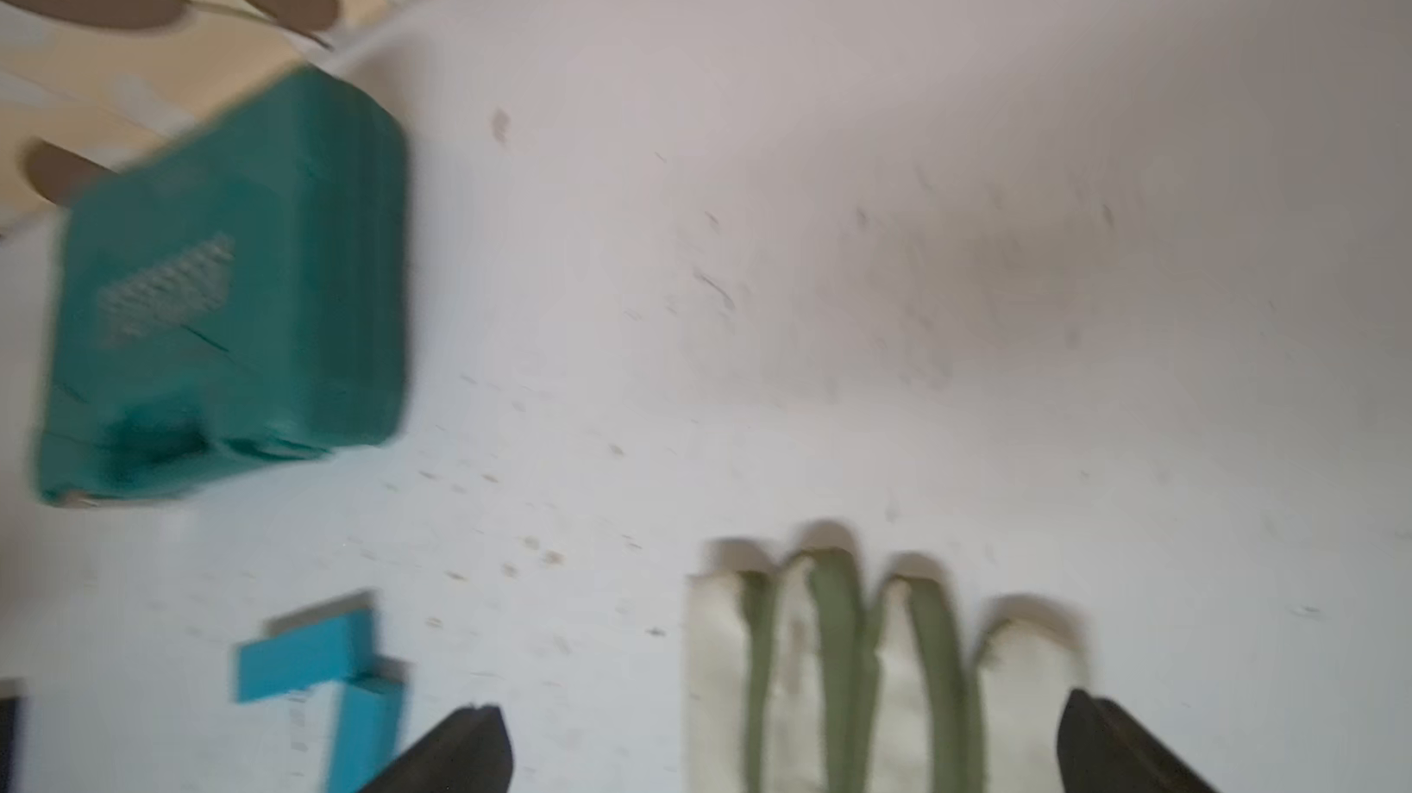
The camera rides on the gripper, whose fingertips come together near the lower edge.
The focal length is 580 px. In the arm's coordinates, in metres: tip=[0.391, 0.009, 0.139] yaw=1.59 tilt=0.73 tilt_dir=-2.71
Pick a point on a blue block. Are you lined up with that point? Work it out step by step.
Blue block: at (320, 652)
Spot straight below the gripper: (877, 640)
Error right in the picture ≈ -0.290 m
Error up in the picture ≈ -0.022 m
Picture right, in the arm's axes = (cos(yaw), sin(yaw)) = (cos(1.59), sin(1.59)) = (-0.019, 1.000)
Picture up, in the arm's axes = (-sin(yaw), cos(yaw)) = (-1.000, -0.019)
Move = error right × picture right + error up × picture up = -0.290 × (-0.019, 1.000) + (-0.022) × (-1.000, -0.019) = (0.028, -0.290) m
Goal = tip + move = (0.391, 0.009) + (0.028, -0.290) = (0.419, -0.281) m
Length of the move = √(0.028² + (-0.290)²) = 0.291 m
Lined up (within 0.02 m)? 0.291 ≥ 0.02, so no
